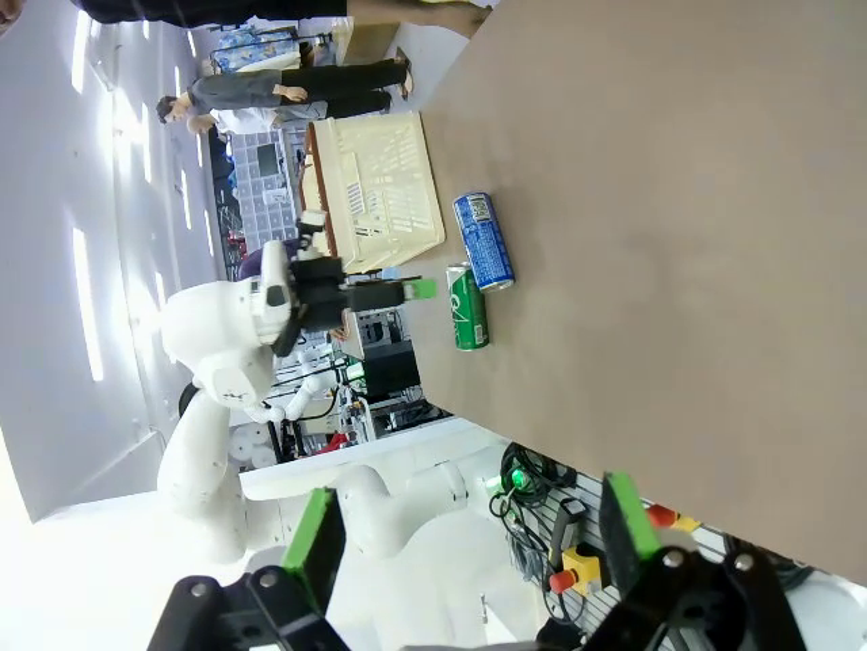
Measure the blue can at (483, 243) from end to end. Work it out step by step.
Physical size ≈ 13.2 cm
Opposite edges: (468, 194), (498, 288)
Size in the image = √((498 − 468)² + (288 − 194)²) = 99 px
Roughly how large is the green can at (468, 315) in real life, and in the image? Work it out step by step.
Physical size ≈ 12.9 cm
Opposite edges: (462, 264), (473, 348)
Size in the image = √((473 − 462)² + (348 − 264)²) = 85 px
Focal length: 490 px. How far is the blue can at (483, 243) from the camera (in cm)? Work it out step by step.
Distance from the camera = focal length × physical size ÷ size in the image = 490 × 13.2 ÷ 99 = 65.3 cm
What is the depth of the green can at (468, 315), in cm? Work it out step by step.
Distance from the camera = focal length × physical size ÷ size in the image = 490 × 12.9 ÷ 85 = 74.4 cm
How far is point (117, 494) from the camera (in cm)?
247.6
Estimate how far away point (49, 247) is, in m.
2.276
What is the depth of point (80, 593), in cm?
148.0
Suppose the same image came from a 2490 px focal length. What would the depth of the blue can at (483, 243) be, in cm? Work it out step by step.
Distance from the camera = focal length × physical size ÷ size in the image = 2490 × 13.2 ÷ 99 = 332.0 cm
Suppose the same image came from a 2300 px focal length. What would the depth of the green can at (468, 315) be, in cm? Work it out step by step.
Distance from the camera = focal length × physical size ÷ size in the image = 2300 × 12.9 ÷ 85 = 349.1 cm
